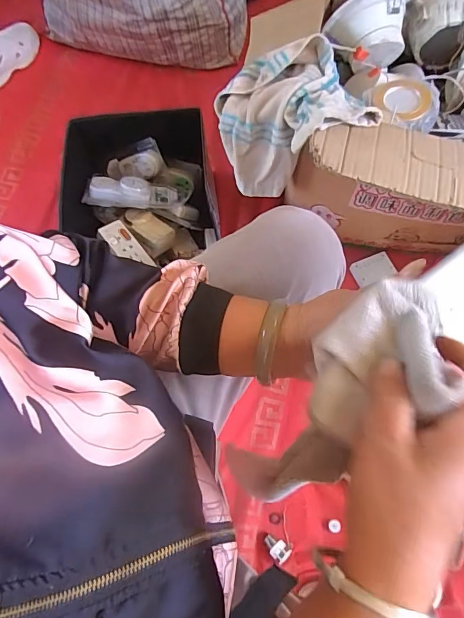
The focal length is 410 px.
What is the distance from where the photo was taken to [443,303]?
0.994ft

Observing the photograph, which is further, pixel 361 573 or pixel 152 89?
pixel 152 89

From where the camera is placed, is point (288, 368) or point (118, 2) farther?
point (118, 2)

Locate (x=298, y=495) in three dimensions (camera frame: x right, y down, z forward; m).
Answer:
(0.124, 0.348, 0.773)

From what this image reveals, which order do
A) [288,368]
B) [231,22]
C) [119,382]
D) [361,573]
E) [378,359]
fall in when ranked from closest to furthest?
1. [361,573]
2. [378,359]
3. [119,382]
4. [288,368]
5. [231,22]

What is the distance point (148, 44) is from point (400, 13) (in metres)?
0.668

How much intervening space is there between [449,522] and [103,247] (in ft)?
1.034

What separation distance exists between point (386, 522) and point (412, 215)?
0.692 meters

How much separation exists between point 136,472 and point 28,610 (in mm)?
82

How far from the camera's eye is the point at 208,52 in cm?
114.6

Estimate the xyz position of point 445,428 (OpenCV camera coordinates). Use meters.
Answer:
(0.109, 0.061, 0.211)

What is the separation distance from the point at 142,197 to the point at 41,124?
505 millimetres

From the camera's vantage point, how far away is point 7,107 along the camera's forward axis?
117.0cm

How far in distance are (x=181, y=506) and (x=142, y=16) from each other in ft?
3.697

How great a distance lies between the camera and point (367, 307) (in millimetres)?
246

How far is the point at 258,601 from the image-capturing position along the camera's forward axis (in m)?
0.402

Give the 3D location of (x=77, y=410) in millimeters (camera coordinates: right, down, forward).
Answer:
(-88, 58, 236)

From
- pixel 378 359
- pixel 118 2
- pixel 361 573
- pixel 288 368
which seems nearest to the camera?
pixel 361 573

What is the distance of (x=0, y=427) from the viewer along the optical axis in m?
0.194

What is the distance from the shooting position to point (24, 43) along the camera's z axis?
47.86 inches

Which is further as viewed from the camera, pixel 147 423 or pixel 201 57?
pixel 201 57

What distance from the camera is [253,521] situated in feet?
2.448

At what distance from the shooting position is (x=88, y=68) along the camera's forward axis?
1.238m
